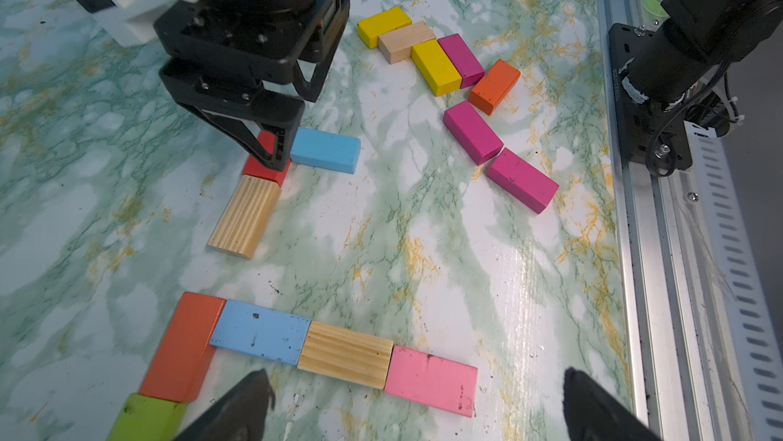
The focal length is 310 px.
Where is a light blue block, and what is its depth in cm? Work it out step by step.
Location: (263, 332)
Opposite edges: (218, 321), (303, 342)
Apparent size = sqrt((303 - 218)^2 + (342 - 321)^2) = 88 px
Physical size ≈ 6.0 cm
Depth = focal length * physical size / apparent size = 310 * 6.0 / 88 = 21.1 cm
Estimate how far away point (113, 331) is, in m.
0.213
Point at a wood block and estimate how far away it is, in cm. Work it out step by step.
Location: (348, 355)
Opposite edges: (304, 344), (388, 365)
Apparent size = sqrt((388 - 304)^2 + (365 - 344)^2) = 87 px
Physical size ≈ 5.9 cm
Depth = focal length * physical size / apparent size = 310 * 5.9 / 87 = 21.0 cm
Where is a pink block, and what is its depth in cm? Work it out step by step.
Location: (428, 380)
Opposite edges: (389, 368), (475, 393)
Apparent size = sqrt((475 - 389)^2 + (393 - 368)^2) = 90 px
Physical size ≈ 5.9 cm
Depth = focal length * physical size / apparent size = 310 * 5.9 / 90 = 20.3 cm
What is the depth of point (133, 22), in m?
0.178
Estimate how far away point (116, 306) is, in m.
0.219
